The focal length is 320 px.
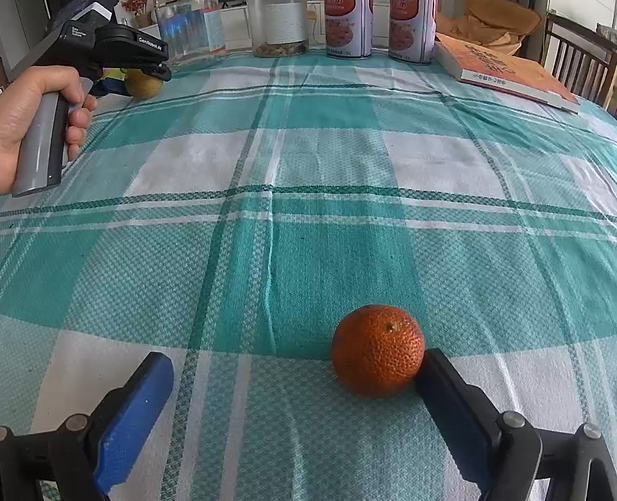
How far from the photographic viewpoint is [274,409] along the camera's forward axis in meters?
0.101

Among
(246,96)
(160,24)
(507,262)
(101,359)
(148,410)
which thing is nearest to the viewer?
(148,410)

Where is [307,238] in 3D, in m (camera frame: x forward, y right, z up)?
(0.154, 0.000, 0.006)

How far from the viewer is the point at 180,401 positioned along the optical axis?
0.103 m

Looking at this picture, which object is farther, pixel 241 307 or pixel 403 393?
pixel 241 307

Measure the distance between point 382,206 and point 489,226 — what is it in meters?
0.064

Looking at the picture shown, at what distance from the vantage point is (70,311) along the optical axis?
128 millimetres

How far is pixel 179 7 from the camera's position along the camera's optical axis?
30.4 centimetres

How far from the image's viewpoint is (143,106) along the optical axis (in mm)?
295

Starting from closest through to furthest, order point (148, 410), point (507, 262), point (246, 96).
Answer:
point (148, 410)
point (507, 262)
point (246, 96)

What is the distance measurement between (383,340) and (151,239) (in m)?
0.130

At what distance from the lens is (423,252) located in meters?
0.148

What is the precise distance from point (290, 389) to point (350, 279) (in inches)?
2.15

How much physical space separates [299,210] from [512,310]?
0.392ft

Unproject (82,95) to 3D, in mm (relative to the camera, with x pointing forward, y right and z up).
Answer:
(185, -178, 128)

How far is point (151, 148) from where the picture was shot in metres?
0.224

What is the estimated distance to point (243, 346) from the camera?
118mm

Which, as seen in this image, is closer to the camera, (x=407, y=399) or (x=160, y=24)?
(x=407, y=399)

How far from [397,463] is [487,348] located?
61 mm

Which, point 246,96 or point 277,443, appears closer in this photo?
point 277,443

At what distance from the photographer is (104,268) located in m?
0.145

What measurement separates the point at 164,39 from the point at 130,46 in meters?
0.212

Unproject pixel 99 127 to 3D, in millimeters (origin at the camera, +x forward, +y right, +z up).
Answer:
(274, -226, 139)
